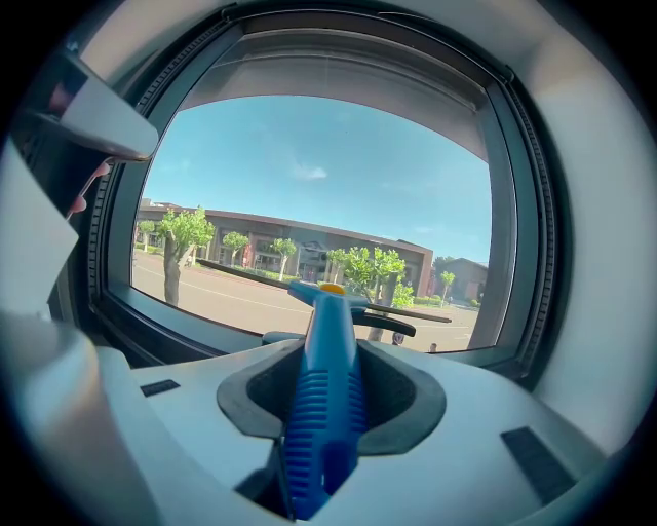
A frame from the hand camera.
Estimate, in the real 3D scene, the distance from the surface at (377,375) to the surface at (296,346). No need to be exact. Say it as you would aloud.

Five centimetres

Find the distance between the surface at (377,375) and the camera. No need to be exact. Say it as you would aloud.

Seven centimetres

Would you say the surface at (334,376) lies more than 3 centimetres from where the camera is? (yes/no)

Yes

Is the surface at (284,368) located more distant from the camera compared to the surface at (426,385)? (yes/no)

Yes

At what distance from the camera does the surface at (296,346) appear? No need to be exact. Say it as you would aloud.

Nine centimetres

What depth does the camera see the surface at (336,341) at? No need to be exact. Say it as you would aloud.

Nine centimetres

What depth would a depth sensor at the camera report for the surface at (360,196)? No need to be exact. Say it as you would aloud.

One hundred centimetres

